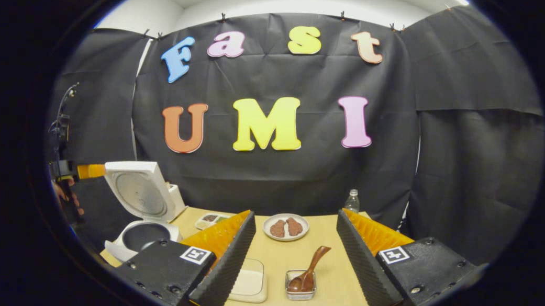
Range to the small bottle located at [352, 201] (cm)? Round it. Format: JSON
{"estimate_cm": 57}

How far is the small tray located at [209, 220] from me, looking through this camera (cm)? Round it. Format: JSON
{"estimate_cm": 74}

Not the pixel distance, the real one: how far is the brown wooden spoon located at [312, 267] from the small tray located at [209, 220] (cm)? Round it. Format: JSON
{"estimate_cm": 58}

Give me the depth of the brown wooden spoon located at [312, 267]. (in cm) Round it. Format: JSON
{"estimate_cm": 33}

